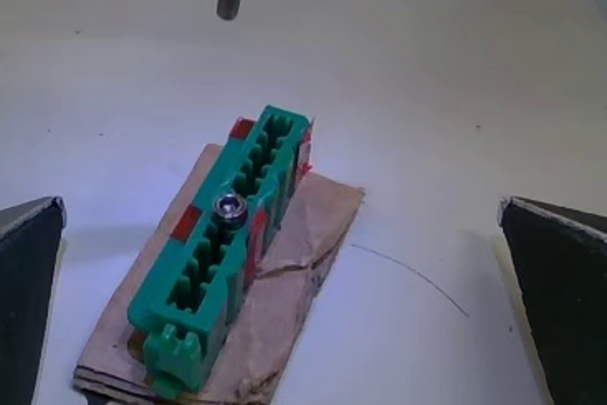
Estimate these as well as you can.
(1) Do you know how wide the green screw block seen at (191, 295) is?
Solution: ~1.4cm
